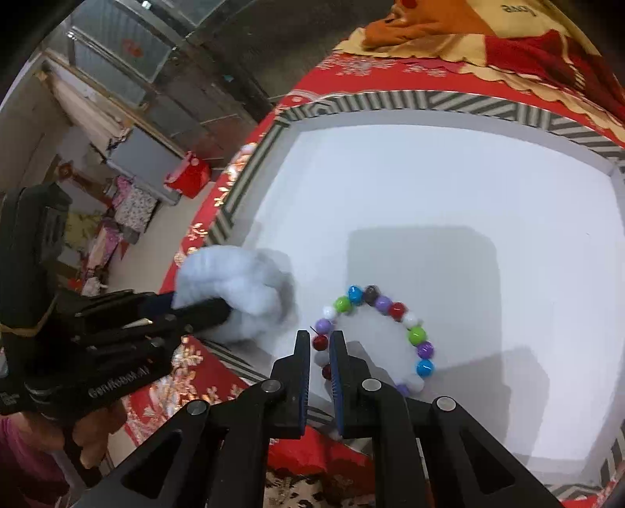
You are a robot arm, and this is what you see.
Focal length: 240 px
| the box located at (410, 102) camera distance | 14.3 centimetres |
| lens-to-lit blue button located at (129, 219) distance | Not in frame |
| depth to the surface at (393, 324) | 12.6 centimetres |
